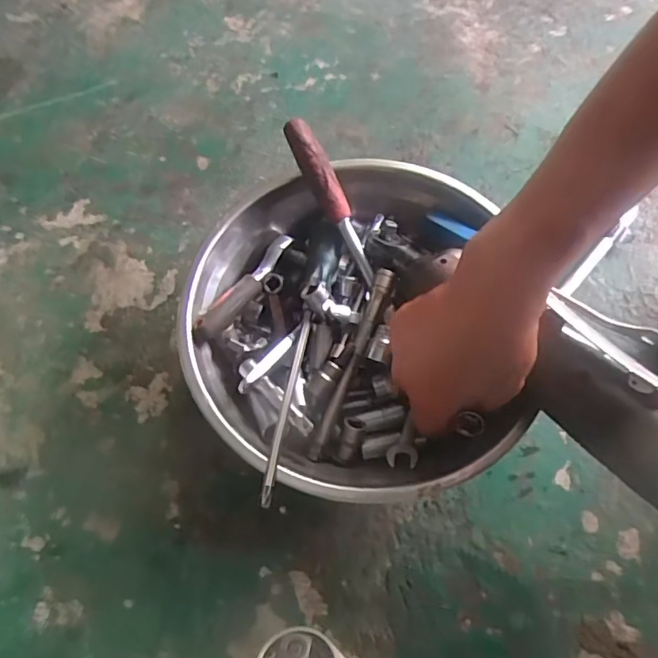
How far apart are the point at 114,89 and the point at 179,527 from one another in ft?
1.504

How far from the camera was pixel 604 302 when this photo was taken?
0.498 metres

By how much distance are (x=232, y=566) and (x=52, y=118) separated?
0.471 m

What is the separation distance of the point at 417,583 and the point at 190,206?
38.7cm

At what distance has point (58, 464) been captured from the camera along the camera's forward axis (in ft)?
1.402

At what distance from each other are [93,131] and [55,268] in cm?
16.2

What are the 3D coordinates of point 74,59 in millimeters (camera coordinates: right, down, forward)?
(-279, -295, 602)

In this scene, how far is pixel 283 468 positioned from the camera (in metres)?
0.361

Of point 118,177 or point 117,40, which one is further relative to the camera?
point 117,40

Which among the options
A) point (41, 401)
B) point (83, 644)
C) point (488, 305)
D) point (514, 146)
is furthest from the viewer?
point (514, 146)

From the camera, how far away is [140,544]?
15.99 inches

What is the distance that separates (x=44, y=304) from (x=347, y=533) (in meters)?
0.324

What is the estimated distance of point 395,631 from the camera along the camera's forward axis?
15.00 inches

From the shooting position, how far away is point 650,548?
40.9cm

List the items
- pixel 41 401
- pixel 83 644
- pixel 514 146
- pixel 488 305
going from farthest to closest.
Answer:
pixel 514 146
pixel 41 401
pixel 83 644
pixel 488 305

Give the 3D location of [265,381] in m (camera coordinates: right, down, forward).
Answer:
(-0.046, 0.038, 0.401)

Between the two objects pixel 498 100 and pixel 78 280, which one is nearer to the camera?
pixel 78 280

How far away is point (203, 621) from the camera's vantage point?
38.6 cm

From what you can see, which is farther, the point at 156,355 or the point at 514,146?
the point at 514,146

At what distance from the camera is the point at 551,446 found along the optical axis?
0.438 metres

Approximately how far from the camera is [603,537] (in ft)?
1.354

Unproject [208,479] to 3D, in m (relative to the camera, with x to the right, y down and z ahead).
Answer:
(-0.094, 0.116, 0.427)

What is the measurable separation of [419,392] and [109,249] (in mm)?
324
